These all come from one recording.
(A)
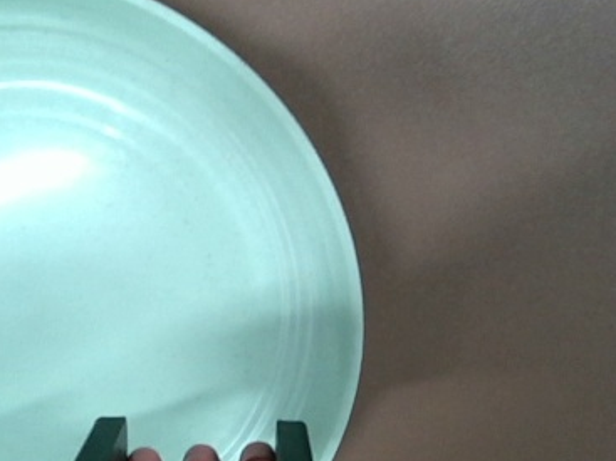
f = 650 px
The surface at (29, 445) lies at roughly 20.7 centimeters from the camera.
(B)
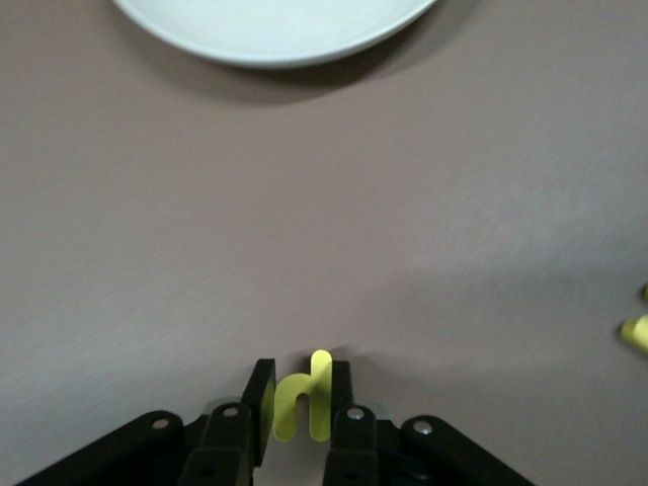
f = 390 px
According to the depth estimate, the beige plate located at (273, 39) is 19.8 centimeters from the camera.
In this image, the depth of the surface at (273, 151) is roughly 19.1 centimeters.
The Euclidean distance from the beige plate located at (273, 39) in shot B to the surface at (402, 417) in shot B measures 19.0 centimeters.
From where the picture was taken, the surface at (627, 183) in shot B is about 17.6 centimeters away.
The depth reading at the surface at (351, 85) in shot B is 19.4 centimeters.
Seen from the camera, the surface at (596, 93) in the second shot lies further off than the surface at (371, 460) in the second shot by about 9.5 centimeters.
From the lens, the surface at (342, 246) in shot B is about 18.1 centimeters away.
